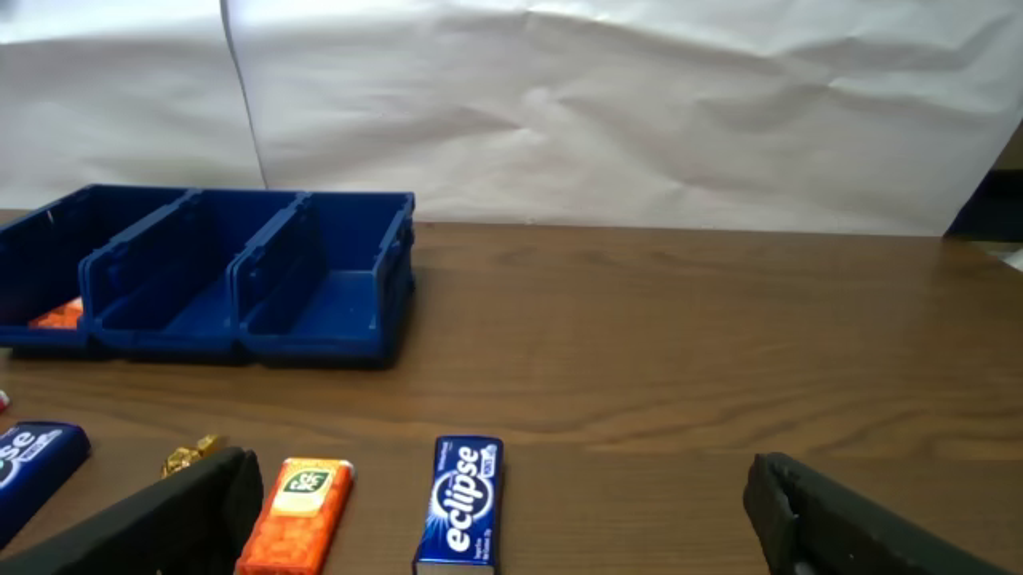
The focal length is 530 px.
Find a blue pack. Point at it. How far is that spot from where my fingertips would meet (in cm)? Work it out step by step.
Where the fingertips would meet: at (510, 453), depth: about 9.9 cm
Blue pack: at (459, 535), depth: about 24.0 cm
Forward = object depth - fingertip depth = 24.0 - 9.9 = 14.1 cm
Right of the fingertips: about -2.3 cm
Down from the fingertips: about 8.1 cm
Total distance = sqrt(forward^2 + right^2 + down^2) = sqrt(14.1^2 + (-2.3)^2 + 8.1^2) = 16.4 cm
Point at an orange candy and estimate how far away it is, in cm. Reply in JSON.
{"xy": [293, 532], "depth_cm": 24.8}
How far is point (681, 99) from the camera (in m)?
0.53
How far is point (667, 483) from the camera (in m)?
0.30
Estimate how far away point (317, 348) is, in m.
0.36
